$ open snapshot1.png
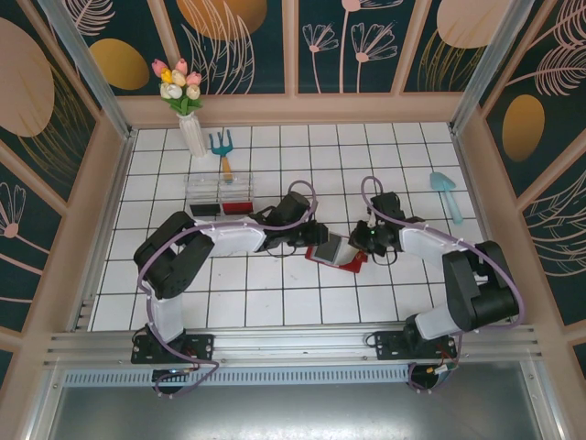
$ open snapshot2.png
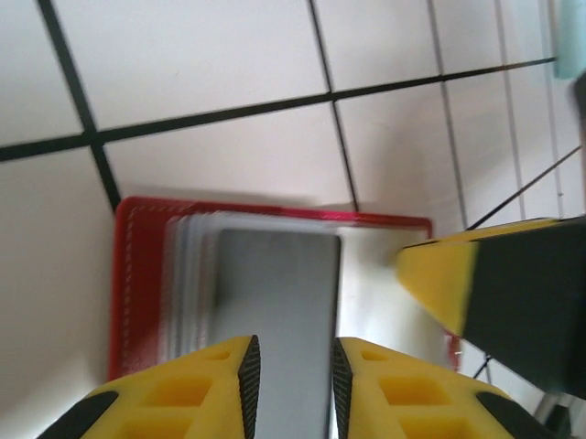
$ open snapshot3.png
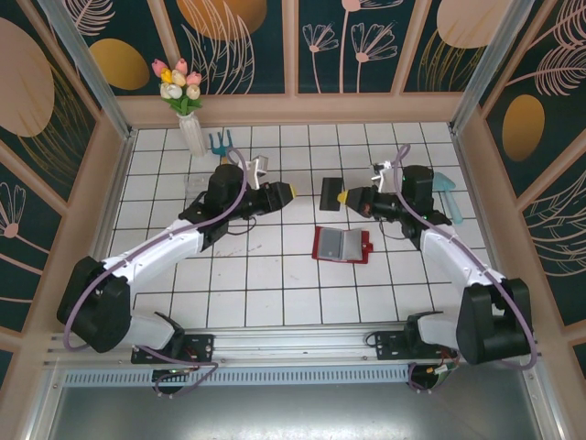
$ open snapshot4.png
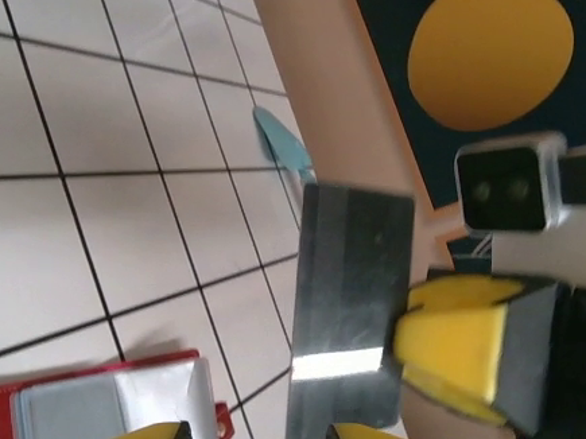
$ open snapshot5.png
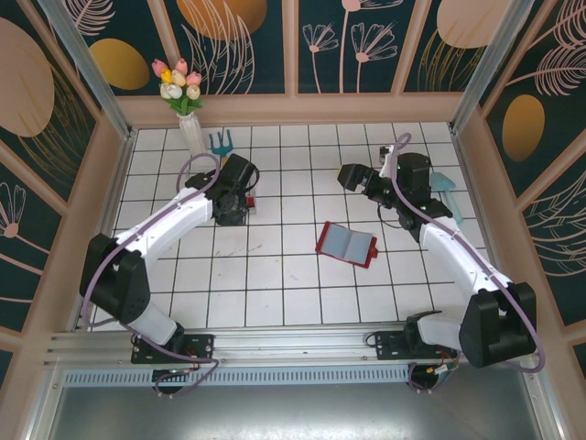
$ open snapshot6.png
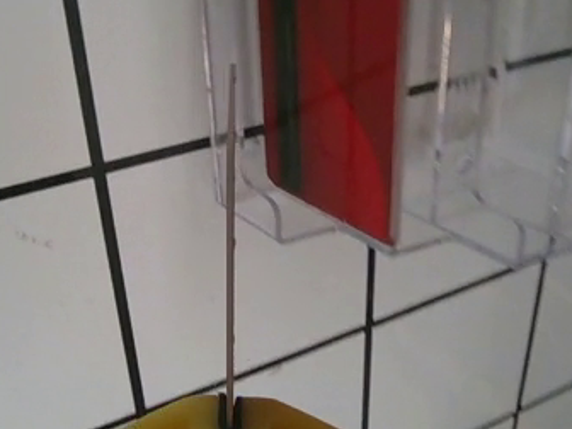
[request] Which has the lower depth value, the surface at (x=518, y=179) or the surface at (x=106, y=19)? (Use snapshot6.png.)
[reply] It looks like the surface at (x=106, y=19) is nearer.
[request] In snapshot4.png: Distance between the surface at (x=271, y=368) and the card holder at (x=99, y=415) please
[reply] approx 7.8 inches
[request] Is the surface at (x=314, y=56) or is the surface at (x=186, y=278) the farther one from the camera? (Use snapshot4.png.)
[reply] The surface at (x=314, y=56) is the more distant one.
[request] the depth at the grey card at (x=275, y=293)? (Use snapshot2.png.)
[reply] Estimated at 5.2 inches.
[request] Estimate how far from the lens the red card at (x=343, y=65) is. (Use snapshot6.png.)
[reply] About 6.9 inches.
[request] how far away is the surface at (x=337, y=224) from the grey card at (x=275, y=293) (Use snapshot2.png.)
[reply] Estimated: 1.7 inches.
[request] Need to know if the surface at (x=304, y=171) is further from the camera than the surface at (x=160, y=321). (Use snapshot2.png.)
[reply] yep
